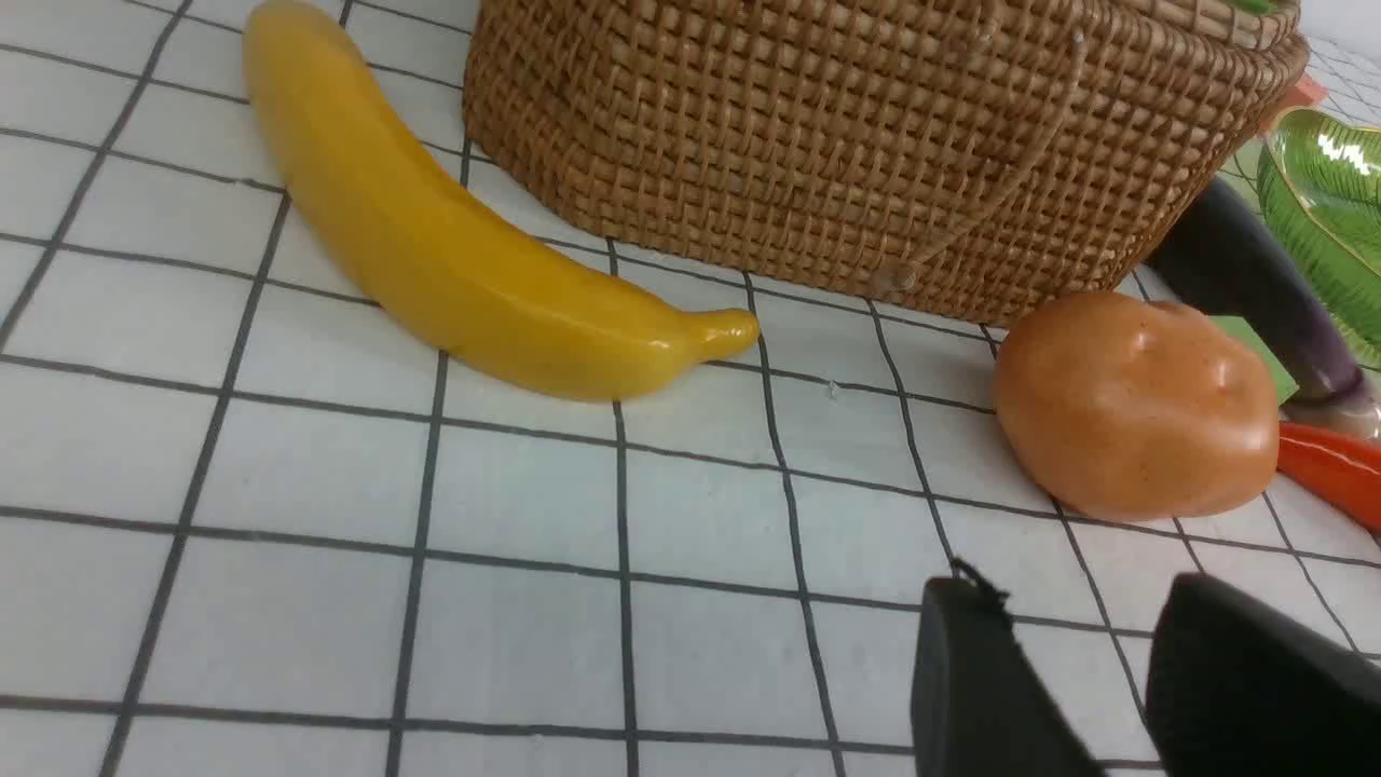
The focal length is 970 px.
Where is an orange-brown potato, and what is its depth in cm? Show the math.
Location: (1138, 419)
Edges: (1136, 301), (1136, 520)
Size in pixels = 520 − 301 = 219 px
True size ≈ 6.3 cm
Distance from the camera = focal length × true size ÷ size in pixels = 970 × 6.3 ÷ 219 = 27.9 cm
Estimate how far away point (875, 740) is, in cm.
22.3
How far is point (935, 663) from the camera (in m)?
0.103
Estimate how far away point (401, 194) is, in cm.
24.3
